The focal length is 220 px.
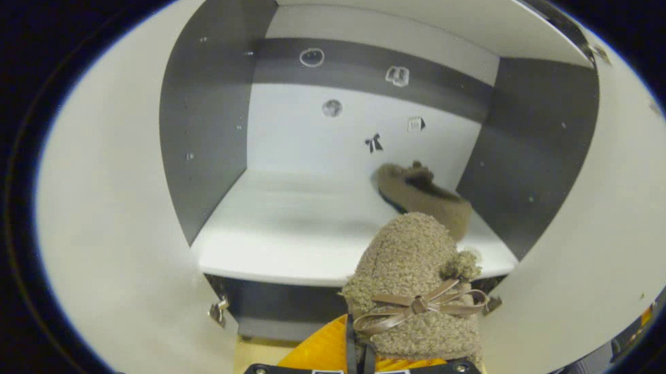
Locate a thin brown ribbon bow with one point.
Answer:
(419, 304)

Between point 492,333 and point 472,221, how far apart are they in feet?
0.882

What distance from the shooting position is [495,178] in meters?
0.355

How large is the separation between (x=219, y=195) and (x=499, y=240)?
0.511 metres

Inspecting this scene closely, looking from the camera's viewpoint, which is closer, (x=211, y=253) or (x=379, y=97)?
(x=211, y=253)

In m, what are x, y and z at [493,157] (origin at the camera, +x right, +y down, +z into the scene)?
(0.329, -0.083, 0.364)

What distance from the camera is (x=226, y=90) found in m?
0.277

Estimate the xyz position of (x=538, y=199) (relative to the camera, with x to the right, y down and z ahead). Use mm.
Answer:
(337, 10, 241)

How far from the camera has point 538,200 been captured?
0.242m

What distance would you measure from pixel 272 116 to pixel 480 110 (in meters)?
0.432

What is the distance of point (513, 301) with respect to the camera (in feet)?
0.737

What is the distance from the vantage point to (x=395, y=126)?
0.408m

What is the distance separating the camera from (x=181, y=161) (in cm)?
20.6

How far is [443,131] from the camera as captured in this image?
411 mm

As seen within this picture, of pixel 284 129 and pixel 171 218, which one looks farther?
pixel 284 129

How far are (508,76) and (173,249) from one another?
2.093 feet

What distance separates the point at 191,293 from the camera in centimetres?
18.6
